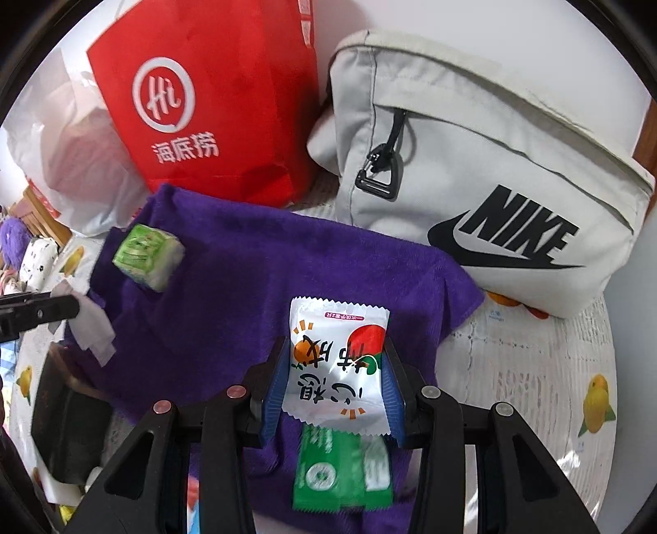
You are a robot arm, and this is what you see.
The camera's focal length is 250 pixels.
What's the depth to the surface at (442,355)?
That's 173 millimeters.
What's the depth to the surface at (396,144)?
That's 151 millimeters.
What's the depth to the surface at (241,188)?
That's 234 millimeters.
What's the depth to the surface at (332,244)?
That's 206 millimeters.
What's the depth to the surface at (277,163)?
That's 209 millimeters.
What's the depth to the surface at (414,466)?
That's 129 millimeters.
